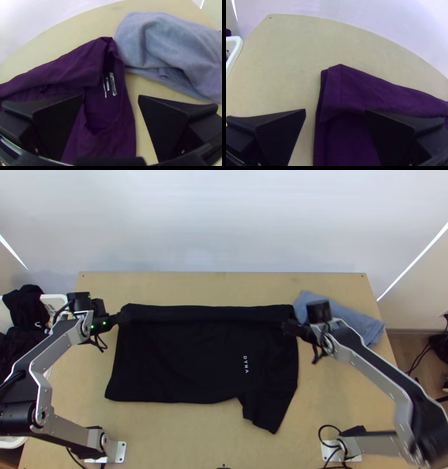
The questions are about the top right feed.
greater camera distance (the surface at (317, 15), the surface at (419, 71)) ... the surface at (317, 15)
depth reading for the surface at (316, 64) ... 198 millimetres
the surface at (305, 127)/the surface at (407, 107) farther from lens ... the surface at (407, 107)
